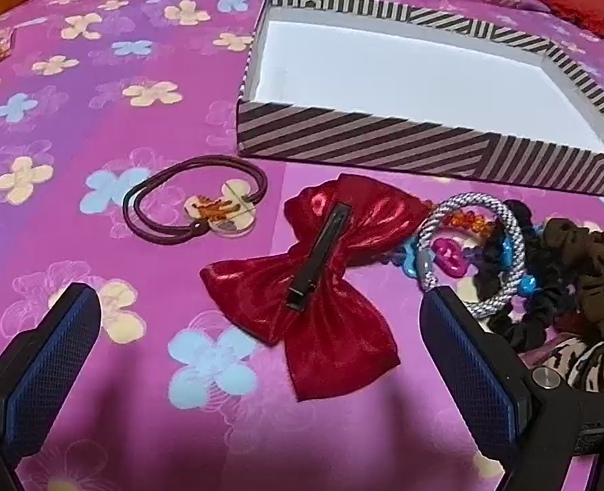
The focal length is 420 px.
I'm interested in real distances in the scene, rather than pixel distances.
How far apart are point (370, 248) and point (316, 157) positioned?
2.94 inches

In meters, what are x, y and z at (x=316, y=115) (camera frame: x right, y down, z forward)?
(0.008, -0.068, 0.212)

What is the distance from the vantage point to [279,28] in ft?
1.196

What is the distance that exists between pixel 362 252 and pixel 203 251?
0.073m

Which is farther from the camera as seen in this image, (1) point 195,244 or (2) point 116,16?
(2) point 116,16

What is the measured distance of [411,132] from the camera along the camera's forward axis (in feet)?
0.718

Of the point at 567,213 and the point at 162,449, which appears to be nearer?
the point at 162,449

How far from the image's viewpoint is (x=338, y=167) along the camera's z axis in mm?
241

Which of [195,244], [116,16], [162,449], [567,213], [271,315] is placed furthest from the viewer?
[116,16]

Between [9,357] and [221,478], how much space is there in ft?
0.286

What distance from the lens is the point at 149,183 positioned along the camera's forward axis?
0.213 m

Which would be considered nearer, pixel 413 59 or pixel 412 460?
pixel 412 460

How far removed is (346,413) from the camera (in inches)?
5.92

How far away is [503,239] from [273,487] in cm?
15.3

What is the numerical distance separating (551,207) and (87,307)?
269 millimetres

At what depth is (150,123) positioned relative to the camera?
0.250 meters

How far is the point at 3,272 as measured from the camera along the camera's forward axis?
0.535 ft

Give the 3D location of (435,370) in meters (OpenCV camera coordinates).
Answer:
(0.057, 0.054, 0.166)

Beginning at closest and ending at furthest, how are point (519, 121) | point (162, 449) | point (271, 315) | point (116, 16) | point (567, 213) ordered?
point (162, 449)
point (271, 315)
point (567, 213)
point (519, 121)
point (116, 16)

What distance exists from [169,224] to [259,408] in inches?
3.96

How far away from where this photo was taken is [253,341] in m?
0.166

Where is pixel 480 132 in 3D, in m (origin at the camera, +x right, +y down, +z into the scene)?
(0.103, -0.061, 0.216)

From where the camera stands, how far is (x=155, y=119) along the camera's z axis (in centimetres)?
25.3
